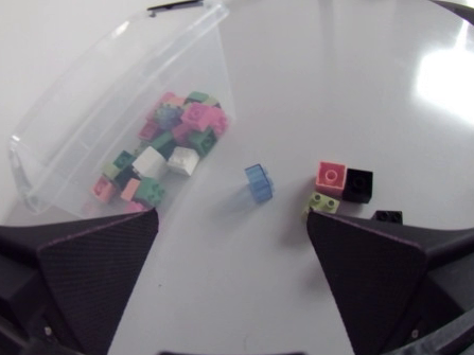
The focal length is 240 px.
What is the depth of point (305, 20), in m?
0.510
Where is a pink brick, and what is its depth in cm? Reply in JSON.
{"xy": [104, 189], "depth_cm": 19.6}
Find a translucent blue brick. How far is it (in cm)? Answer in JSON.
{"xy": [261, 188], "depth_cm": 25.7}
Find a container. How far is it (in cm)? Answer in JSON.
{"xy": [158, 56], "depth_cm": 18.5}
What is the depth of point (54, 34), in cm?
37.7
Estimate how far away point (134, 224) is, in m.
0.080
